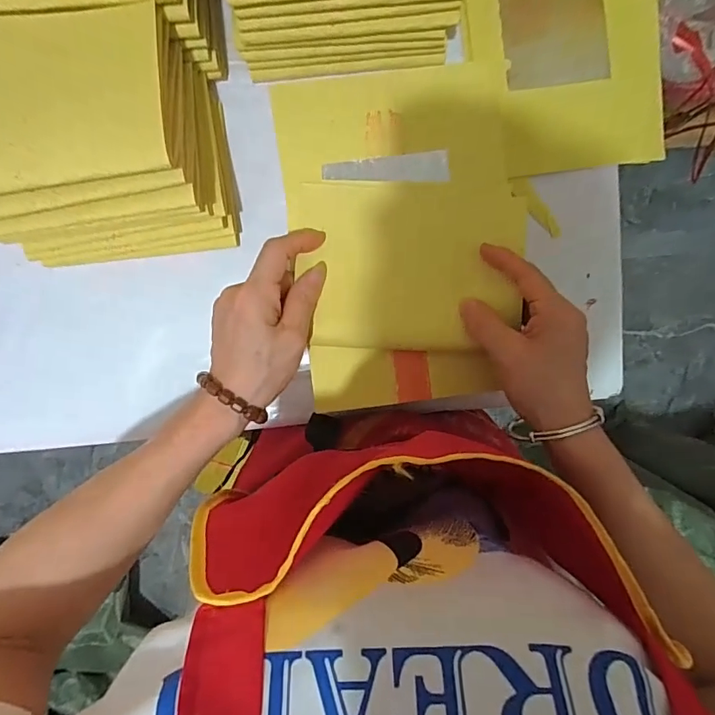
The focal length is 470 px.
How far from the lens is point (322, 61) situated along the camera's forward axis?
374mm

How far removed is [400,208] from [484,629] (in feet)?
0.854

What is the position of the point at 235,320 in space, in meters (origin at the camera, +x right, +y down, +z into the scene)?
(-0.075, -0.023, 0.287)

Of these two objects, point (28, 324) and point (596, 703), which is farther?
point (28, 324)

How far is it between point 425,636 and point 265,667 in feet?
0.176

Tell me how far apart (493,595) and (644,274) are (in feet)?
4.489

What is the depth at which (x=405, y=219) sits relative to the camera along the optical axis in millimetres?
327

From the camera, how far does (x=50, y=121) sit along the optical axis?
11.30 inches

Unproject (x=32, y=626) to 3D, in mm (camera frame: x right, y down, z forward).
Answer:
(-178, 147, 256)

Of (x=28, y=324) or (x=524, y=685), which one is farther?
(x=28, y=324)

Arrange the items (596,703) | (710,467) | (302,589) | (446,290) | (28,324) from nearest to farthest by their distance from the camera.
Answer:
(596,703) → (302,589) → (446,290) → (28,324) → (710,467)

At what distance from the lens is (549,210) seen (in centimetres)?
40.1

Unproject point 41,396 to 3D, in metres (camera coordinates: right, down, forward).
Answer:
(-0.305, 0.038, 0.451)

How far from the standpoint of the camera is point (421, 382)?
13.60 inches

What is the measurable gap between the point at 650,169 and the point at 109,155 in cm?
140.9

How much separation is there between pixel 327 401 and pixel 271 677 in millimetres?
207

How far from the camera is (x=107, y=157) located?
291mm

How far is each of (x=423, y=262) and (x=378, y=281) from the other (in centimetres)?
3.4

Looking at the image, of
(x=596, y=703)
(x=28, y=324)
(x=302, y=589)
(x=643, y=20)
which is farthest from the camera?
(x=28, y=324)

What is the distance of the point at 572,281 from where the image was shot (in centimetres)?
41.1

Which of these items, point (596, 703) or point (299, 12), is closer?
point (596, 703)

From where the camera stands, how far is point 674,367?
1.353m

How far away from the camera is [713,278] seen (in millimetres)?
1354
